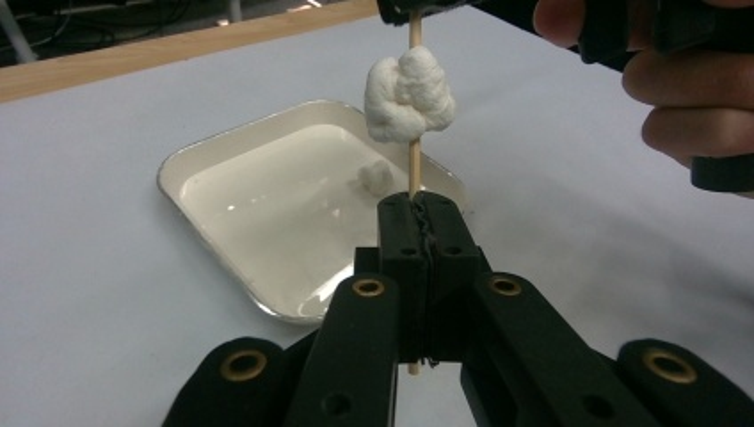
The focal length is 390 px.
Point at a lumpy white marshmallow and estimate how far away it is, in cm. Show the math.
Location: (409, 102)
Opposite edges: (365, 112), (445, 82)
Size in pixels = √((445 - 365)² + (112 - 82)²) = 85 px
True size ≈ 2.8 cm
Distance = focal length × true size / size in pixels = 390 × 2.8 / 85 = 12.8 cm
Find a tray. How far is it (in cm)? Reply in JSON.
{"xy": [262, 185], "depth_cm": 25.3}
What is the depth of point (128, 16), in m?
1.695
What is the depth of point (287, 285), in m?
0.206
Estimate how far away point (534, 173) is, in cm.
30.2
